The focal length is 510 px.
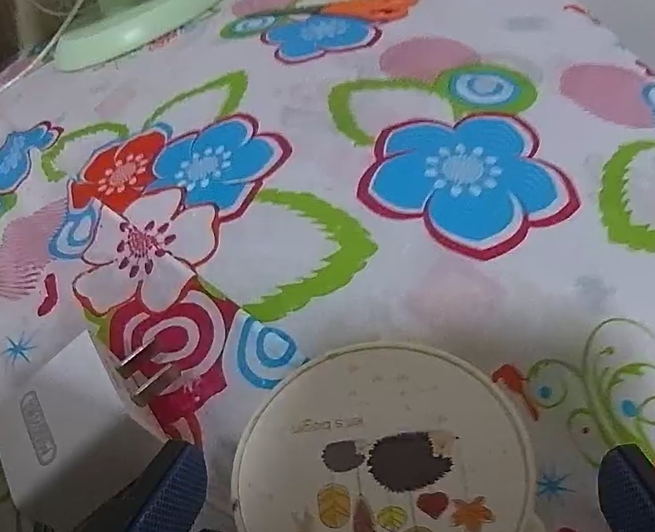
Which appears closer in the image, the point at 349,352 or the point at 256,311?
the point at 349,352

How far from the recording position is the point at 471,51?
0.254 m

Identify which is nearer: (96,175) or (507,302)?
(507,302)

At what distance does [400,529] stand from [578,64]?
243 mm

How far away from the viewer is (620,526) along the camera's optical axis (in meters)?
0.084

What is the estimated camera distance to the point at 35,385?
0.132 m

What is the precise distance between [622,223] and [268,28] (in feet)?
0.886

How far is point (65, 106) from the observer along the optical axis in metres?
0.326

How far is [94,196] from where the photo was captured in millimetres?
231

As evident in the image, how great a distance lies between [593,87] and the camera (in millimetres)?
217

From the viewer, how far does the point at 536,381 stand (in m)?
0.127

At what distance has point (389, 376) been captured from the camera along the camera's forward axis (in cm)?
12.9

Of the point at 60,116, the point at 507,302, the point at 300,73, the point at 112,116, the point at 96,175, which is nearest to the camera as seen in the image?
the point at 507,302

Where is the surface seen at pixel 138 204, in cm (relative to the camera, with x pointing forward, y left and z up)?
(21.8, 8.5, 2.8)

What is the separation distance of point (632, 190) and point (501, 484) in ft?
0.418

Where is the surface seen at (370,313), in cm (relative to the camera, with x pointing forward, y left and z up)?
(15.4, -1.3, -1.4)

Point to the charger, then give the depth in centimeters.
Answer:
[50,427], 12.1 centimeters

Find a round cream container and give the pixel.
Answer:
(380, 427)

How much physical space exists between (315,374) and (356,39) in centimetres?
22.5
